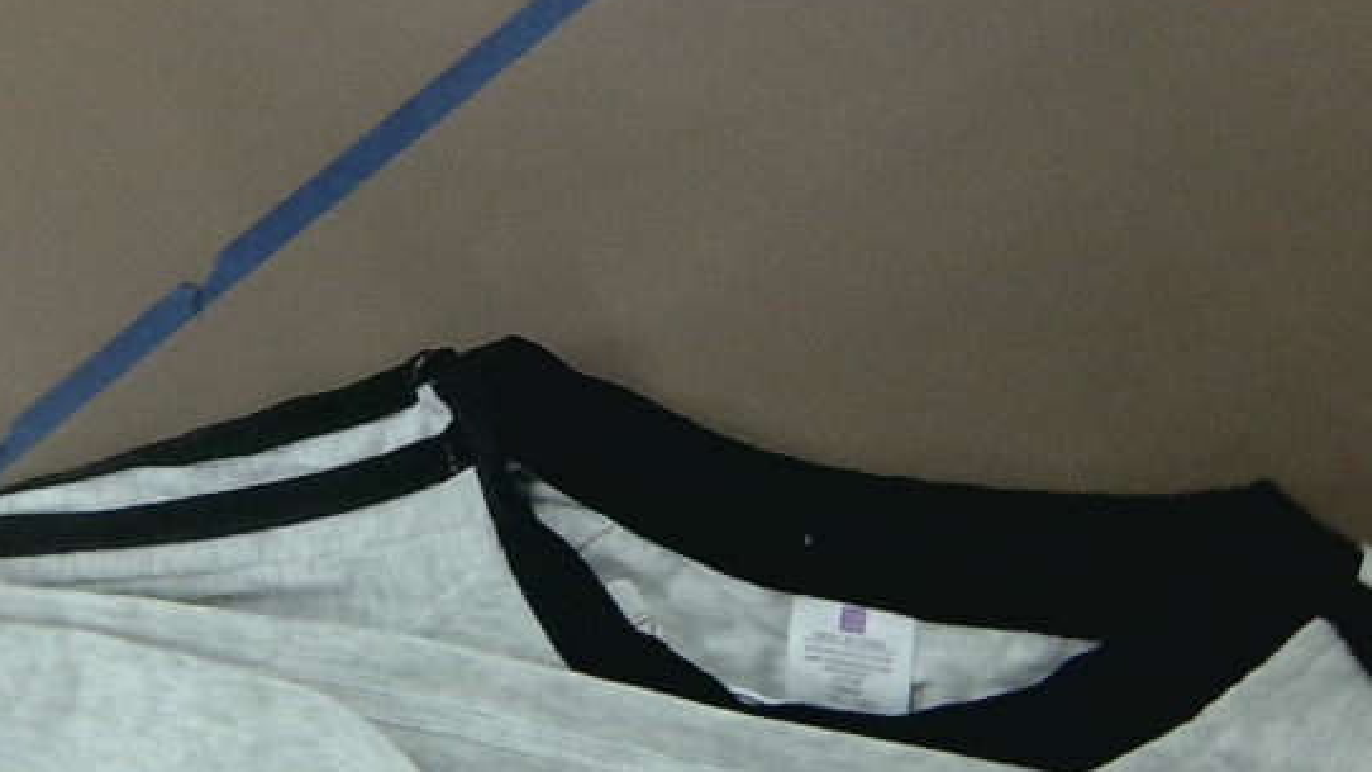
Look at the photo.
> Could you work out the distance between the black collar at pixel [816, 517] and the small white label at pixel [851, 641]? Reply in plain English.
roughly 0.027 meters
> the small white label how wide
Reply in plain English.
I'd estimate 0.026 meters.
> Need depth of the small white label from the camera. Reply in plain English.
0.251 meters from the camera.
